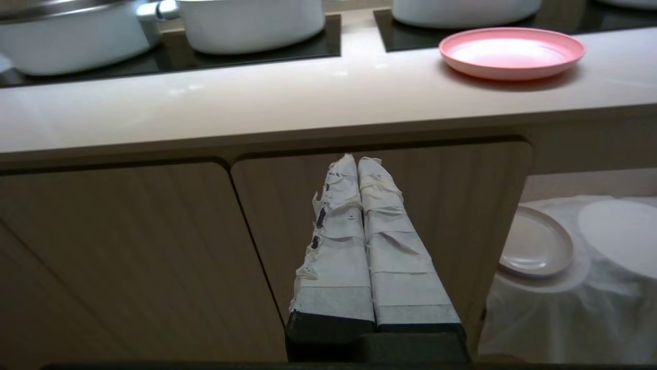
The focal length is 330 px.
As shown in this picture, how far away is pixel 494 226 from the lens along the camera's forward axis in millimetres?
510

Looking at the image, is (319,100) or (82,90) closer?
(319,100)

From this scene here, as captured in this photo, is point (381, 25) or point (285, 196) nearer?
point (285, 196)

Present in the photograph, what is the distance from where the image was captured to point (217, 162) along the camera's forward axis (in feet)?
1.477

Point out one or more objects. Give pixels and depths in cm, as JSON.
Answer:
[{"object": "pink plate", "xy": [511, 52], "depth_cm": 55.4}]

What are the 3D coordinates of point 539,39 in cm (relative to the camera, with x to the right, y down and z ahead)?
(34.6, -24.5, 53.9)

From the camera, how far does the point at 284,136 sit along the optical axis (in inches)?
16.56

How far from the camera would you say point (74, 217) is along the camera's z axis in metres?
0.533

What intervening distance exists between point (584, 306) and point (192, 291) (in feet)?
2.566

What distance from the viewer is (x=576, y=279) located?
675 mm

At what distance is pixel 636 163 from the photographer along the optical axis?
0.435 meters

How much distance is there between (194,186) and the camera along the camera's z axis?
477 millimetres

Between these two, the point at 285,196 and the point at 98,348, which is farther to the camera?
the point at 98,348

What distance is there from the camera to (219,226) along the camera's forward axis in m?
0.528

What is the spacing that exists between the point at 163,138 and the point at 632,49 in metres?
0.717

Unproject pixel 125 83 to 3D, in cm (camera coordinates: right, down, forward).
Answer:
(-37.7, -19.7, 61.6)

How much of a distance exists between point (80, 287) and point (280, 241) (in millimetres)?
448

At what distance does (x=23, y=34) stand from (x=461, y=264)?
93.9cm
